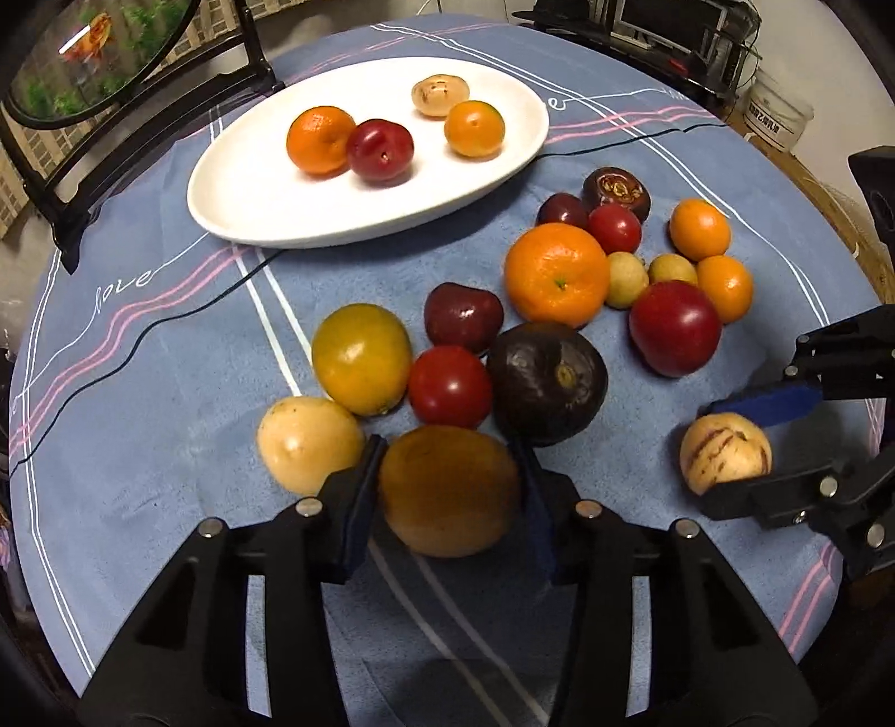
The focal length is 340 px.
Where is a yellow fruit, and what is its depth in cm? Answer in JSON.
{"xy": [362, 354], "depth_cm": 11.3}
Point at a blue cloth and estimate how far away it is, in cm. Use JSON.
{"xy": [191, 420], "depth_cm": 13.1}
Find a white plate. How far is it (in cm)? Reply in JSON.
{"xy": [246, 193], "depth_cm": 18.8}
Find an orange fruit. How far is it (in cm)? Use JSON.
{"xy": [554, 268], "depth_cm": 12.0}
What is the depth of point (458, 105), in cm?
16.9
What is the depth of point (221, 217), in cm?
16.1
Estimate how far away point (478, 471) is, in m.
0.09
